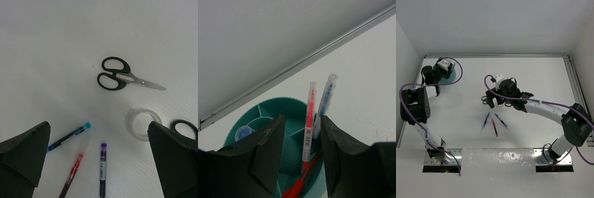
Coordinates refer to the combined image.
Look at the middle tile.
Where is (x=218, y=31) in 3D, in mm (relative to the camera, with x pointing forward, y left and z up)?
(339, 160, 138)

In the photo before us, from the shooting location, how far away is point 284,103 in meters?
0.25

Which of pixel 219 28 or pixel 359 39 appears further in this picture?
pixel 359 39

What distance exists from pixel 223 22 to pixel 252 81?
0.525 feet

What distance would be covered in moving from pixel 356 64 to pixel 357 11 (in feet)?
0.59

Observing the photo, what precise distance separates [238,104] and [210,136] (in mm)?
100

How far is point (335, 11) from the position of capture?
0.40 metres

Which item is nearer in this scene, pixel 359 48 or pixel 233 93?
pixel 359 48

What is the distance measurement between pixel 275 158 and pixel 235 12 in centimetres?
32.1

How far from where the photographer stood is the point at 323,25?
1.347ft

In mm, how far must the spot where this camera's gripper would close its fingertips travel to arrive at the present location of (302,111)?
92

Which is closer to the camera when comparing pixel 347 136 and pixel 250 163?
pixel 250 163

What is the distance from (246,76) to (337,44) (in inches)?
9.83

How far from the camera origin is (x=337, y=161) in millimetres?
62

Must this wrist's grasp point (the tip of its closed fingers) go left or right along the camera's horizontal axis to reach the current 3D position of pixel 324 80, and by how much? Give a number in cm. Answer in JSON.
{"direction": "right", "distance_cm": 5.4}

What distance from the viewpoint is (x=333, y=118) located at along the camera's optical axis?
0.960ft

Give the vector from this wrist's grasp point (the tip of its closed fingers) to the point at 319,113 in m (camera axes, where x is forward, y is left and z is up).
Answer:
(0.015, -0.019, 0.004)

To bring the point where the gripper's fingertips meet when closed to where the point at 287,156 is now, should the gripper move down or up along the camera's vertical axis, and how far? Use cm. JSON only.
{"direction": "down", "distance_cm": 4.8}

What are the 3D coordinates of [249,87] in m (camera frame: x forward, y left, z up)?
(0.458, 0.133, 0.031)

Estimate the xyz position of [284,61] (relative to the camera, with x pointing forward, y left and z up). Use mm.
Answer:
(441, 33, 102)

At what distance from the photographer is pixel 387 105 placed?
10.48 inches

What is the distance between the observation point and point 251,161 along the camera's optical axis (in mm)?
67

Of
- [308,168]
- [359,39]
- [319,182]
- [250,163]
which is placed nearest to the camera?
[250,163]

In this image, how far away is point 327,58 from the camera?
378 millimetres

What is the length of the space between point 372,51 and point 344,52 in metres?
0.06

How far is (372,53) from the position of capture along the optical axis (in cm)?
33.4

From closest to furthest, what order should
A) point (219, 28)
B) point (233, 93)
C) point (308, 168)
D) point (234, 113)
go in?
point (308, 168) < point (219, 28) < point (234, 113) < point (233, 93)
